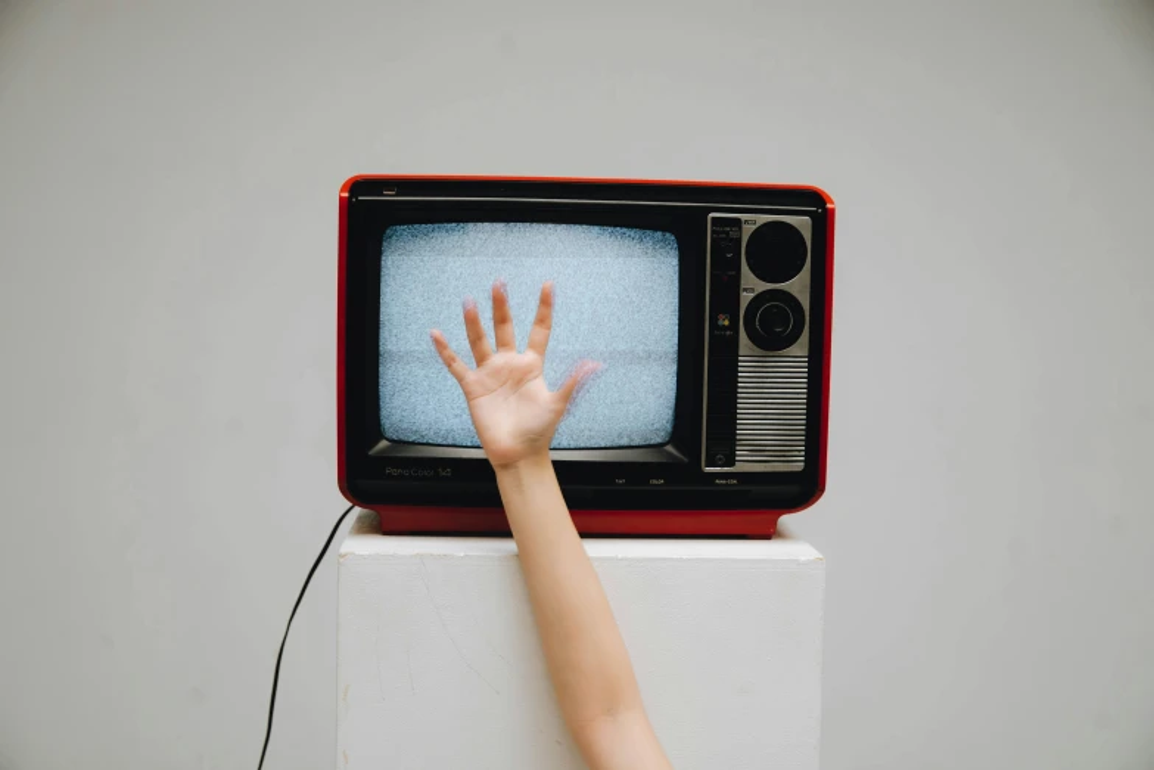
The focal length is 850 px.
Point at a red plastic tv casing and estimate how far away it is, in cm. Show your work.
Pixel: (584, 515)
Endpoints: (336, 400), (827, 427)
Apparent size = sqrt((827 - 336)^2 + (427 - 400)^2) = 492 px
Physical size ≈ 48.0 cm
Distance from the camera = focal length * physical size / apparent size = 850 * 48.0 / 492 = 82.9 cm
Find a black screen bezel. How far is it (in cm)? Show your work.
Pixel: (574, 468)
Endpoints: (348, 331), (821, 362)
Apparent size = sqrt((821 - 348)^2 + (362 - 331)^2) = 474 px
Physical size ≈ 44.1 cm
Distance from the camera = focal length * physical size / apparent size = 850 * 44.1 / 474 = 79.1 cm
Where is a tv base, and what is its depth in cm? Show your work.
Pixel: (495, 676)
Endpoints: (341, 654), (818, 649)
Apparent size = sqrt((818 - 341)^2 + (654 - 649)^2) = 477 px
Physical size ≈ 42.3 cm
Distance from the camera = focal length * physical size / apparent size = 850 * 42.3 / 477 = 75.4 cm
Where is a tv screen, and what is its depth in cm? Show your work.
Pixel: (582, 323)
Endpoints: (382, 317), (677, 332)
Apparent size = sqrt((677 - 382)^2 + (332 - 317)^2) = 295 px
Physical size ≈ 28.4 cm
Distance from the camera = focal length * physical size / apparent size = 850 * 28.4 / 295 = 81.8 cm
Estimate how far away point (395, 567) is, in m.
0.743
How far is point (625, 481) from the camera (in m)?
0.797
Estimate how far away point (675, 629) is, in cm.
75.5
